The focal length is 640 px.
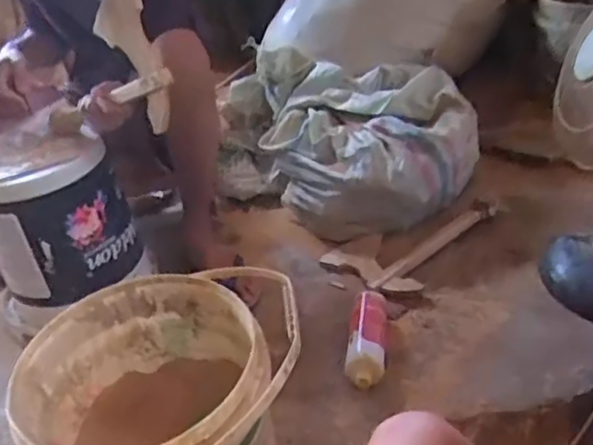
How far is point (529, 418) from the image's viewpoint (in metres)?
1.007

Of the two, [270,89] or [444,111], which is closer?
[444,111]

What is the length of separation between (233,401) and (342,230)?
0.731 meters

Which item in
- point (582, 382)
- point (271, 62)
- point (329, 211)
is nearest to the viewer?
point (582, 382)

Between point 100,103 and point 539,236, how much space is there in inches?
44.47

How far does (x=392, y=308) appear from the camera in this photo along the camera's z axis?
1199 millimetres

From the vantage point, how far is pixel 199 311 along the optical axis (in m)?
0.895

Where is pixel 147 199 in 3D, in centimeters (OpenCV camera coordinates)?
(-35.7, -5.4, 152.7)

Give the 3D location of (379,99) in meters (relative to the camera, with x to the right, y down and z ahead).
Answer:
(0.190, -0.280, 1.449)

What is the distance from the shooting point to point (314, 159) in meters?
1.446

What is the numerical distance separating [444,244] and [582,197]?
21.04 inches

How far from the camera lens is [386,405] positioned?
1192mm

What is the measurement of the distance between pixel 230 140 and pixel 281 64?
0.773 ft

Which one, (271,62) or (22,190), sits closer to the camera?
(22,190)

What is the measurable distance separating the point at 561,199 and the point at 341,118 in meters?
0.613

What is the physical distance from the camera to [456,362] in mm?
1232

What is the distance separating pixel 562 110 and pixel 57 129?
898 mm

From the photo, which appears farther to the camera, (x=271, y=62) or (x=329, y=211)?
(x=271, y=62)

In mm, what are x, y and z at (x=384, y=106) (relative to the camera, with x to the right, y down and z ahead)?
(196, -259, 1414)

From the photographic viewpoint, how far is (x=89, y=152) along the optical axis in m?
1.251

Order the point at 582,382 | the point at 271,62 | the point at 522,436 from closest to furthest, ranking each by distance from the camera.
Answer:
the point at 522,436
the point at 582,382
the point at 271,62

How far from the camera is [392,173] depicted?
128.3cm

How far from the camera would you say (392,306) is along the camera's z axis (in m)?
1.199
